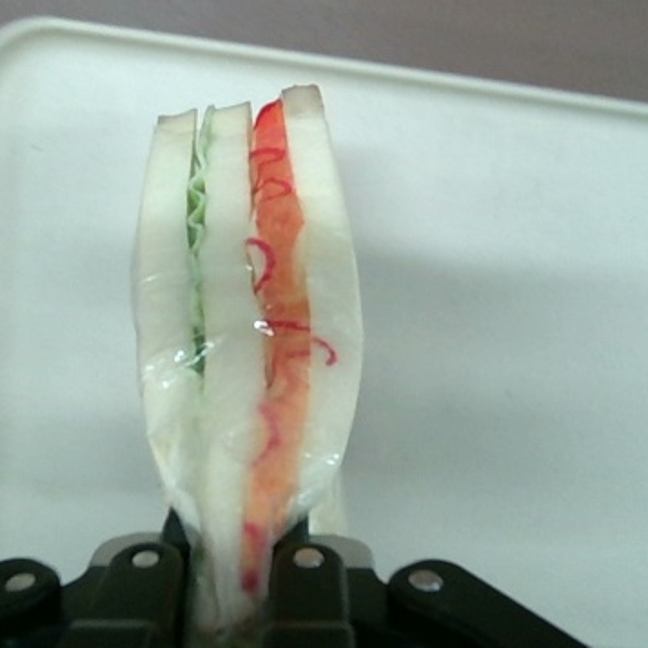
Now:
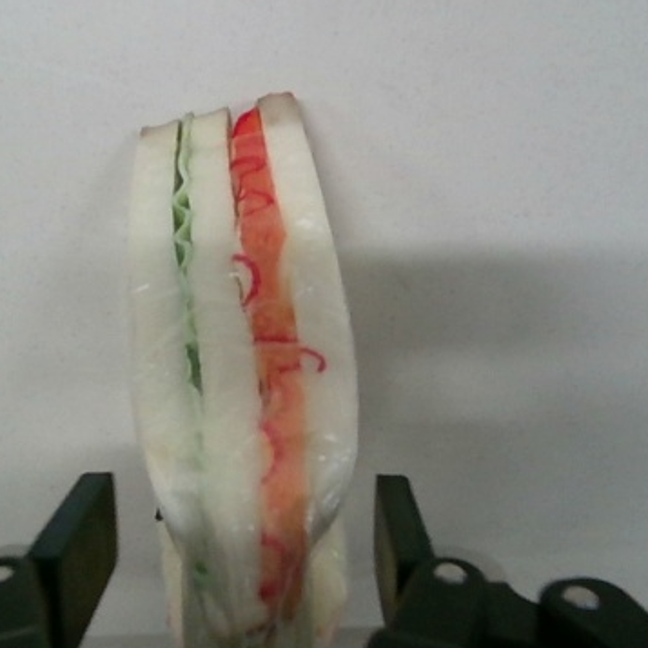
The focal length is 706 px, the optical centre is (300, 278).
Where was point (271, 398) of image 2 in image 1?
moved
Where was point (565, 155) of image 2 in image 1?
[637, 323]
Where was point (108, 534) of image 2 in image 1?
on the gripper
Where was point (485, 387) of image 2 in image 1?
[552, 474]
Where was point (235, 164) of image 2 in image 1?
moved
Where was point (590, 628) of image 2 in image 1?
on the gripper
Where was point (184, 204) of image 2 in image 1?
moved
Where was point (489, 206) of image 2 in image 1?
[579, 350]
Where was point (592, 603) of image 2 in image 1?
on the gripper
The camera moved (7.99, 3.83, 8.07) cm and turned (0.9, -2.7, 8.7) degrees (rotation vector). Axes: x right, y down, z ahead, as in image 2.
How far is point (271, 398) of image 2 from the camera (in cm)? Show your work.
In image 1: it moved, so can't triangulate
Estimated depth ≈ 14.8 cm
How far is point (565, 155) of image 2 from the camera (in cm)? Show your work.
In image 1: (637, 323)
Lens distortion: small
Without the rotation = (637, 323) rotated by (-0.9, 2.7, -8.7) degrees = (683, 280)
Parallax in y = 280 - 155 = 125 px
Pixels from centre = 280 - 278 = 2 px
Depth = (focal length × move down - pixels from centre × move ahead) / parallax = (706 × 3.83 - 2 × 8.07) / 125 = (2703.98 - 16.14) / 125 = 2687.84 / 125 = 21.5 cm
